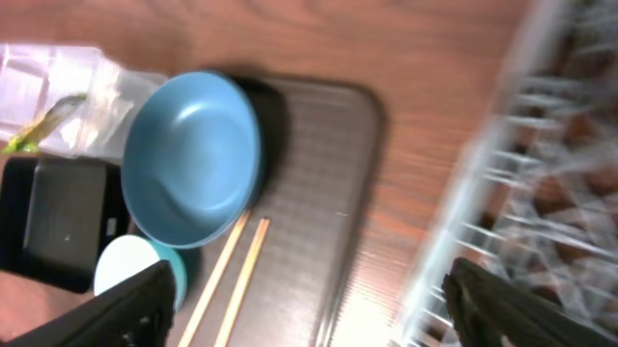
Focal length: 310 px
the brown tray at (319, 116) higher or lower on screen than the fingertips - Higher.
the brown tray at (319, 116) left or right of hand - Right.
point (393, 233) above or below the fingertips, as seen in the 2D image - Above.
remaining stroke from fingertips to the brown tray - 266 mm.
